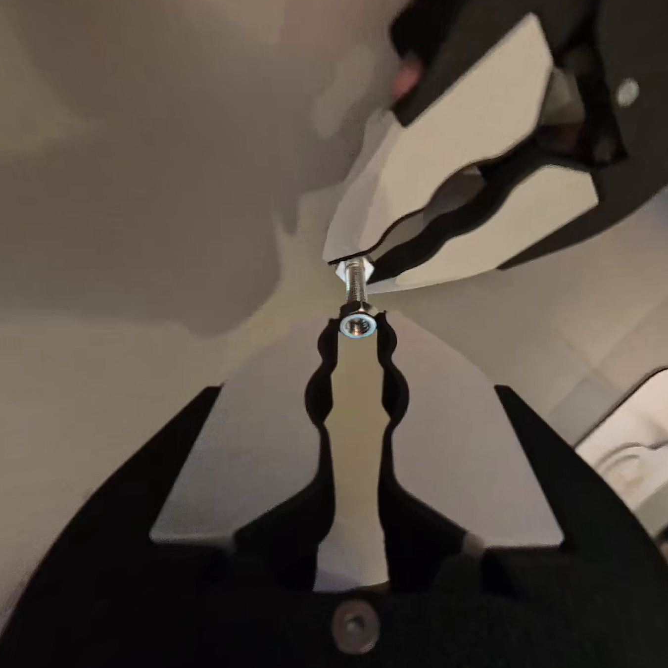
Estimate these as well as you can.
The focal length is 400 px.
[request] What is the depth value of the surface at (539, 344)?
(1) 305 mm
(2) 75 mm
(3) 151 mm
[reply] (1)
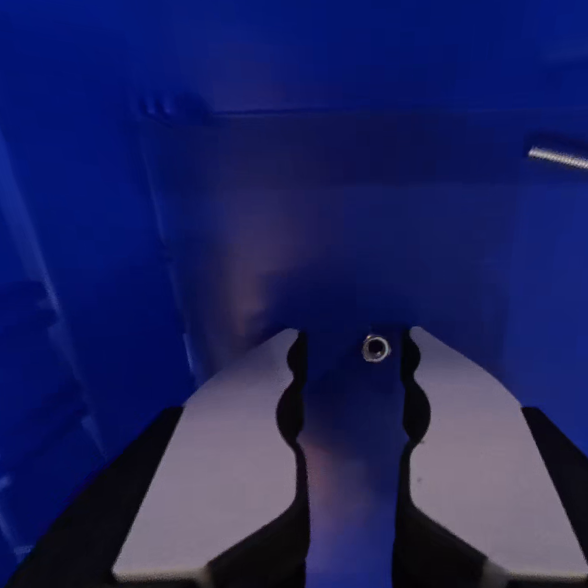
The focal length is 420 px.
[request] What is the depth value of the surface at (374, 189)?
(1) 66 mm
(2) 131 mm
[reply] (2)
